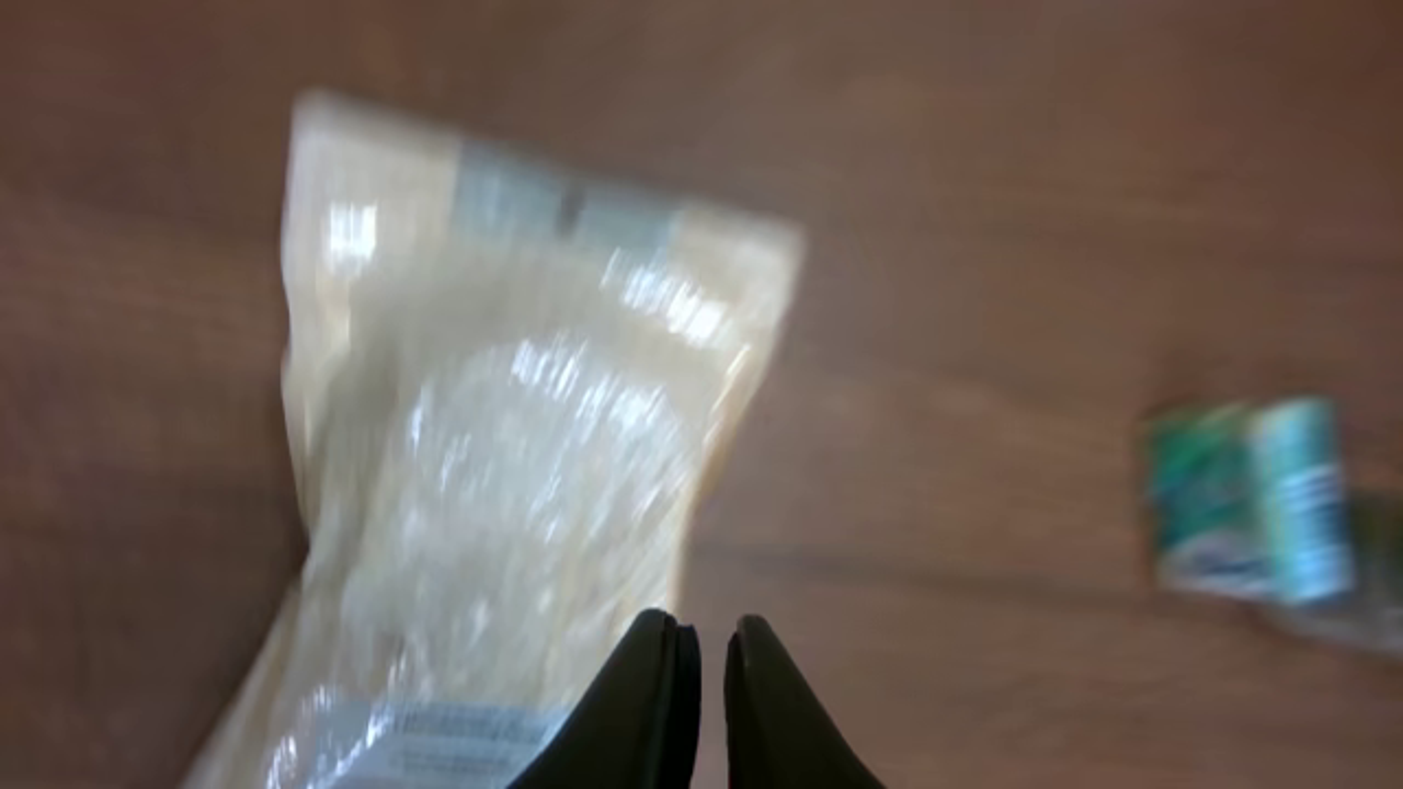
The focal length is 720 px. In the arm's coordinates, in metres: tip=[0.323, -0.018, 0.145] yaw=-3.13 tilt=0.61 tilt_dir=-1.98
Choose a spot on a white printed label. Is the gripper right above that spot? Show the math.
White printed label: at (391, 746)
Spot straight below the gripper: (587, 545)
Error right in the image ≈ -0.052 m
Error up in the image ≈ -0.053 m
Image right, in the arm's axes = (cos(yaw), sin(yaw)) = (cos(-3.13), sin(-3.13)) = (-1.000, -0.012)
Image up, in the arm's axes = (-sin(yaw), cos(yaw)) = (0.012, -1.000)
Move = error right * image right + error up * image up = -0.052 * (-1.000, -0.012) + (-0.053) * (0.012, -1.000) = (0.051, 0.054) m
Target = tip + move = (0.323, -0.018) + (0.051, 0.054) = (0.374, 0.036) m
Length of the move = sqrt(0.051^2 + 0.054^2) = 0.074 m
Lined up (within 0.02 m)? 0.074 >= 0.02, so no
